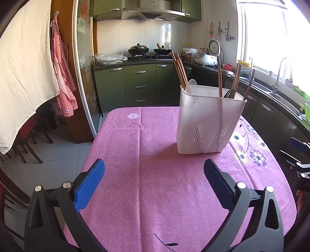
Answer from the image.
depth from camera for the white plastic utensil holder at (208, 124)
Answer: 22.5 centimetres
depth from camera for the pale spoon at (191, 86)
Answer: 22.7 centimetres
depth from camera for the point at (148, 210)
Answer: 17.8 centimetres
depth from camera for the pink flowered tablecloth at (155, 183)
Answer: 22.5 centimetres
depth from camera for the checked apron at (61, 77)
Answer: 72.3 centimetres
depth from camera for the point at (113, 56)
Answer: 139.3 centimetres
